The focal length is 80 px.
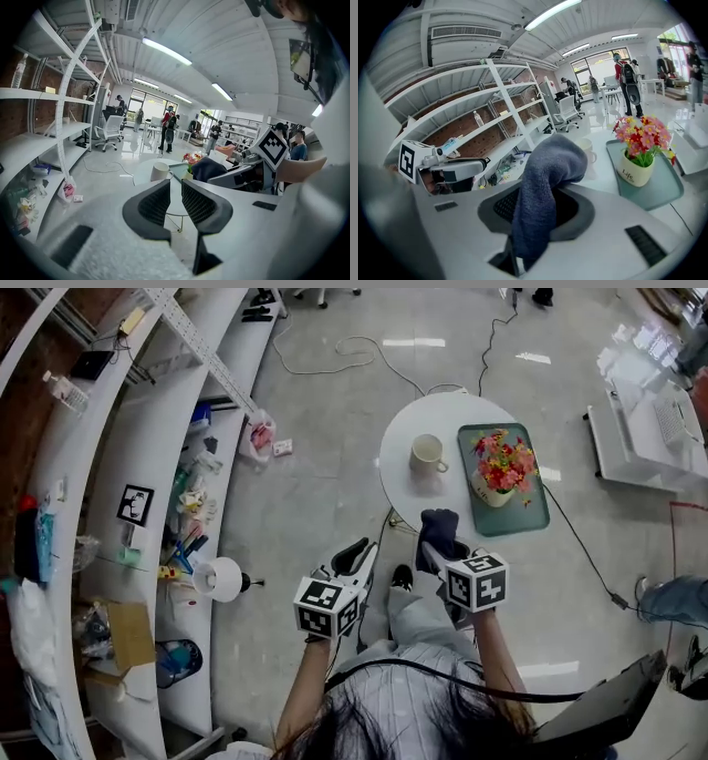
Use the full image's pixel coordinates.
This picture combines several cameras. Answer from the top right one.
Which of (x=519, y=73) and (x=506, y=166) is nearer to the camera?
(x=506, y=166)

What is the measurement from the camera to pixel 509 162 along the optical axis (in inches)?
56.26

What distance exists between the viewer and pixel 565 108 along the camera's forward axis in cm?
179.4

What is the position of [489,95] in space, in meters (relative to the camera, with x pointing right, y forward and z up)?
(-0.690, 1.058, 0.669)

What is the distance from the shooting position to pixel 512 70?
1.353 m

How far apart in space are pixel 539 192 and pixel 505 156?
1.598 meters

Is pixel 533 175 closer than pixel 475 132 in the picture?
Yes

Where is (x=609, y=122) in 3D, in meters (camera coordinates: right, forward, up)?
(1.758, 1.547, 0.412)

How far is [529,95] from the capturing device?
229.2 cm

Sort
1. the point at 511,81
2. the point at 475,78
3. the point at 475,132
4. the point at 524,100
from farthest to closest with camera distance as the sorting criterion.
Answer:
the point at 524,100 > the point at 511,81 > the point at 475,78 > the point at 475,132

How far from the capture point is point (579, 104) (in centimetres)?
228.9

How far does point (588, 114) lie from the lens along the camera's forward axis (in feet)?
7.996

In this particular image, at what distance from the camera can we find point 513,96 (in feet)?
6.225

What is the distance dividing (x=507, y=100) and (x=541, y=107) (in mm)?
1761

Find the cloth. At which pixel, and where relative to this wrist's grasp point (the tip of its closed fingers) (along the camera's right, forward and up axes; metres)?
[543,180], offset (0.016, -0.031, 0.014)

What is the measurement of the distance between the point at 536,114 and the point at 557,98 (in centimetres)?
79.1

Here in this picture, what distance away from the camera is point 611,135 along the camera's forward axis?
370 millimetres

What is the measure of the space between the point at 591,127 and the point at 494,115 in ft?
7.066

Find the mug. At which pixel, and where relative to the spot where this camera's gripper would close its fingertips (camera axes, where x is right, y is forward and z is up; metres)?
(586, 146), offset (0.208, 0.187, 0.025)
